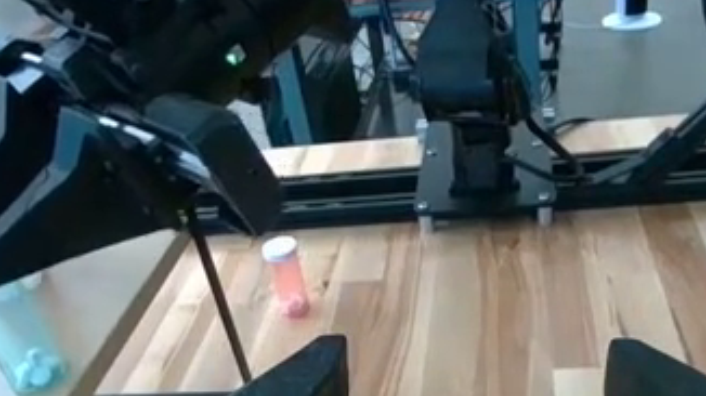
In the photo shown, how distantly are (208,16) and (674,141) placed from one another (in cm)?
41.9

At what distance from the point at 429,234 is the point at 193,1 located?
36.0 centimetres

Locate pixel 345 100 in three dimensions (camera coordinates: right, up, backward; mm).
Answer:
(-17, 290, -2153)

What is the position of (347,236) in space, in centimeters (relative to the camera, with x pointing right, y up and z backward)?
(-0.3, -3.6, -64.9)

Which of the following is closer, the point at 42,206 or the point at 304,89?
the point at 42,206

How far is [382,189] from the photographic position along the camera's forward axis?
0.692m

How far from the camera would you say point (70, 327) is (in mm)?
342

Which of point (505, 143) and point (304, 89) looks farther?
point (304, 89)

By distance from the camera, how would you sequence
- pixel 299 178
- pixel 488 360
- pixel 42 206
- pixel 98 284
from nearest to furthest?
pixel 42 206, pixel 98 284, pixel 488 360, pixel 299 178

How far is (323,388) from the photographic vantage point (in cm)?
8.5

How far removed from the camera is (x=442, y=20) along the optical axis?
581mm

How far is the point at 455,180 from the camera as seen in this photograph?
25.17 inches

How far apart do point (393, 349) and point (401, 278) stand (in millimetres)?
86

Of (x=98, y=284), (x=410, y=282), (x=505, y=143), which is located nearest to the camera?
(x=98, y=284)

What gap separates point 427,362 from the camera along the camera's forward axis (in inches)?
18.98

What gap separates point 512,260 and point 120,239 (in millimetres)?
344

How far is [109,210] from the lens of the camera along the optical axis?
30.7cm

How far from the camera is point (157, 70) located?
31.3 centimetres

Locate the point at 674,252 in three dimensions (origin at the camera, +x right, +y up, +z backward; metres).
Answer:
(0.257, -0.043, -0.535)

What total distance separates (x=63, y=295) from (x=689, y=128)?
0.479 metres

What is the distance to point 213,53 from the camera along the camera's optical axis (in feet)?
1.037

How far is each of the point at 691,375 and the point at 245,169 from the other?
8.56 inches
